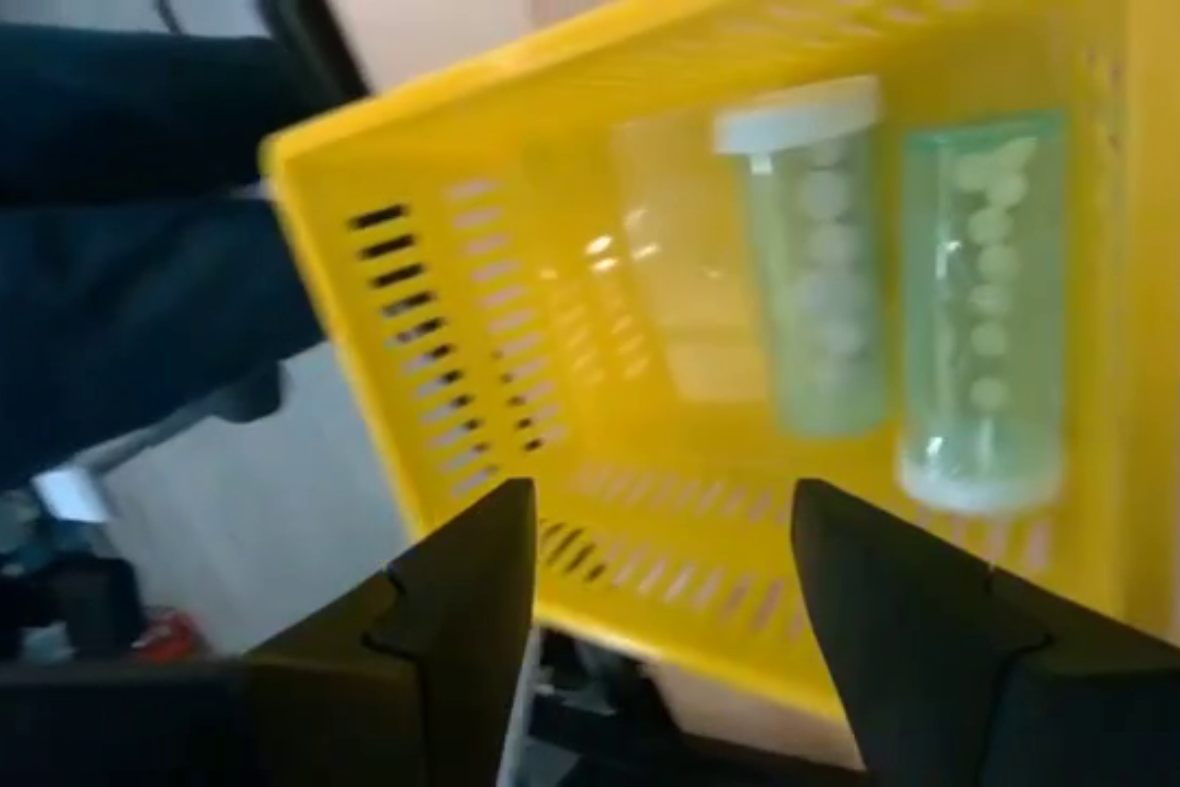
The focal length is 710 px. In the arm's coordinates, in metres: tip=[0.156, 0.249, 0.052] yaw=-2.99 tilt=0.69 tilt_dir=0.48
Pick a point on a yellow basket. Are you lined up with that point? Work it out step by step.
Yellow basket: at (459, 263)
Spot straight below the gripper: (812, 383)
Gap right in the image: about -0.090 m
Gap up in the image: about 0.007 m
Image right, in the arm's axes = (cos(yaw), sin(yaw)) = (cos(-2.99), sin(-2.99)) = (-0.989, -0.151)
Image up, in the arm's axes = (-sin(yaw), cos(yaw)) = (0.151, -0.989)
Move = gap right * image right + gap up * image up = -0.090 * (-0.989, -0.151) + 0.007 * (0.151, -0.989) = (0.090, 0.007) m
Goal = tip + move = (0.156, 0.249) + (0.090, 0.007) = (0.246, 0.256) m
Distance to move = sqrt(0.090^2 + 0.007^2) = 0.090 m
Lined up (within 0.02 m)? 0.090 >= 0.02, so no
